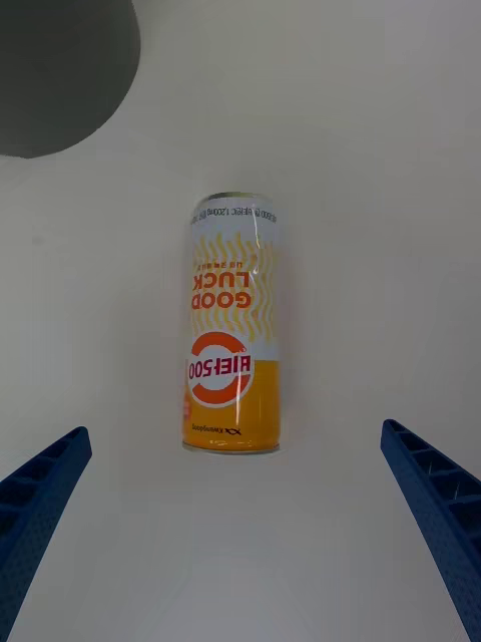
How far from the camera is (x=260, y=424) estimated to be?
0.192m

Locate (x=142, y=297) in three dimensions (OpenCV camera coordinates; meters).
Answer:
(-0.061, -0.016, 0.252)

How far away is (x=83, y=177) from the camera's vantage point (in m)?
0.273

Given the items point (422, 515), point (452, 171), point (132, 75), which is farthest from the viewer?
point (132, 75)

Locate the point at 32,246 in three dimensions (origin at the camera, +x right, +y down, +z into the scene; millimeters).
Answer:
(-143, -53, 271)

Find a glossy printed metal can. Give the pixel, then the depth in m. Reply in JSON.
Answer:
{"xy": [234, 323], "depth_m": 0.194}

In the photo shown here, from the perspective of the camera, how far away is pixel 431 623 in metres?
0.201

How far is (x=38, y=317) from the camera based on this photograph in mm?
262

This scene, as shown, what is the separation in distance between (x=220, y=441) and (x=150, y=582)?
10.9 cm

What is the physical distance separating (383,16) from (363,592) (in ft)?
1.134

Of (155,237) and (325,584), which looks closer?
(325,584)

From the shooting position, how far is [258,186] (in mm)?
251

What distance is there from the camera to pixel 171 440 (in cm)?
23.4

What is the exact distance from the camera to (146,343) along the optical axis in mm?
246

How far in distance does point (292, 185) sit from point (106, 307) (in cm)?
14.2

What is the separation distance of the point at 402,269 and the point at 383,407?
80mm

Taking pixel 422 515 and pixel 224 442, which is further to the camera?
pixel 224 442

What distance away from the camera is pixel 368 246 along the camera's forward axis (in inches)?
9.12
